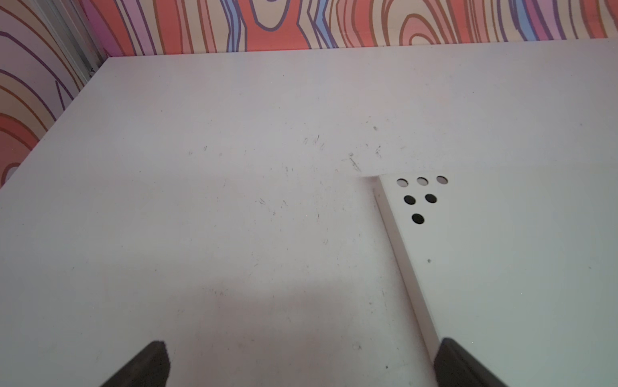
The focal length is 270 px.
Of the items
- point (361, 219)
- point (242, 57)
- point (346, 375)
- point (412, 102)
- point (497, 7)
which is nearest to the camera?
point (346, 375)

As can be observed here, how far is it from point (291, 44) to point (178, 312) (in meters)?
0.371

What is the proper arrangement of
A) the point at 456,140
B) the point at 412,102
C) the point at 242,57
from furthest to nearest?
the point at 242,57 > the point at 412,102 > the point at 456,140

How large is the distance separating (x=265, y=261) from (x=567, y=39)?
19.16 inches

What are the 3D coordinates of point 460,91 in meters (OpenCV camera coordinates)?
(0.166, -0.103, 0.309)

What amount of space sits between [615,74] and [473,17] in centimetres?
17.3

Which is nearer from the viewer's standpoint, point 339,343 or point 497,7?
point 339,343

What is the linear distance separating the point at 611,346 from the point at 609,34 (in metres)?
0.478

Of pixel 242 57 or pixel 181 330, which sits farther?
pixel 242 57

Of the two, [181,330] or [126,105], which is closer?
[181,330]

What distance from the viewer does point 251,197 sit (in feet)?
0.706

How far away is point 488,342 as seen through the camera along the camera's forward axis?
0.151 meters

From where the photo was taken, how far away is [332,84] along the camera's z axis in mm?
321

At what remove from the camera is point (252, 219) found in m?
0.202

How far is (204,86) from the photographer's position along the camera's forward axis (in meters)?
0.321

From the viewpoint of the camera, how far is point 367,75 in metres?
0.333

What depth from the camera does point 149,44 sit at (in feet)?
1.289

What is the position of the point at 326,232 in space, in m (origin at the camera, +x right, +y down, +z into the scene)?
(0.012, 0.027, 0.195)

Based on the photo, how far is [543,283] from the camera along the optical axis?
0.562ft

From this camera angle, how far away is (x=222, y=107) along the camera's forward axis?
293 millimetres

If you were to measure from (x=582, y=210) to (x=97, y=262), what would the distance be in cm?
35.0

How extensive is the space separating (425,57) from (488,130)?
5.57 inches

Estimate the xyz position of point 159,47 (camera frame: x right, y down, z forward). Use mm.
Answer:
(-222, -201, 397)
